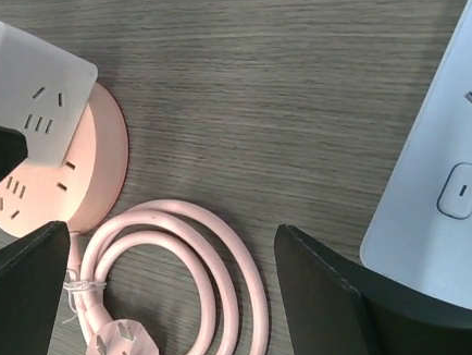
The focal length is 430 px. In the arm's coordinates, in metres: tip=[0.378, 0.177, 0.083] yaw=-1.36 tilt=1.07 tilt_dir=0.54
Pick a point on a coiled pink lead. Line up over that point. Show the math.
Coiled pink lead: at (166, 209)
Going straight down, the gripper lands at: (236, 234)
Gap right in the picture ≈ -0.038 m
Gap up in the picture ≈ 0.013 m
Picture right, in the arm's axes = (cos(yaw), sin(yaw)) = (cos(-1.36), sin(-1.36)) = (0.209, -0.978)
Picture up, in the arm's axes = (-sin(yaw), cos(yaw)) = (0.978, 0.209)
Move = gap right × picture right + gap up × picture up = -0.038 × (0.209, -0.978) + 0.013 × (0.978, 0.209) = (0.005, 0.040) m
New position = tip + move = (0.378, 0.177) + (0.005, 0.040) = (0.383, 0.217) m
Length of the move = √(0.005² + 0.040²) = 0.040 m
Already lined up (within 0.02 m)? 0.040 ≥ 0.02, so no
